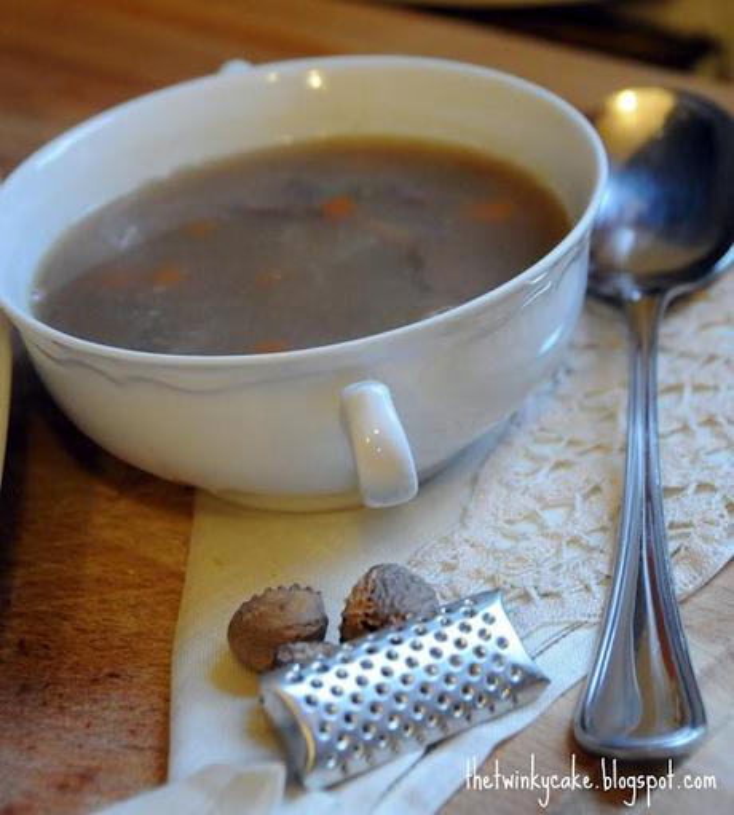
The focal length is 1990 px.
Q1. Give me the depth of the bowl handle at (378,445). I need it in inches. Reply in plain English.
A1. In this image, the depth of the bowl handle at (378,445) is roughly 16.1 inches.

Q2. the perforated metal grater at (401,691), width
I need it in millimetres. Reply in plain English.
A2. The real width of the perforated metal grater at (401,691) is roughly 24 millimetres.

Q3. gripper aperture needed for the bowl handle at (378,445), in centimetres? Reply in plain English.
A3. From the image, the width of the bowl handle at (378,445) is estimated at 1.1 centimetres.

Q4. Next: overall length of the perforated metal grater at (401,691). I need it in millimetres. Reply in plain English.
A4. Judging from the image, the perforated metal grater at (401,691) is about 51 millimetres long.

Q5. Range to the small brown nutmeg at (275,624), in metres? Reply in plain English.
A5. The small brown nutmeg at (275,624) appears at a camera distance of 0.412 metres.

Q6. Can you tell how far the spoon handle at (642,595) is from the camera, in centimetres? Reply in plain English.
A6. The range from the camera to the spoon handle at (642,595) is 41.9 centimetres.

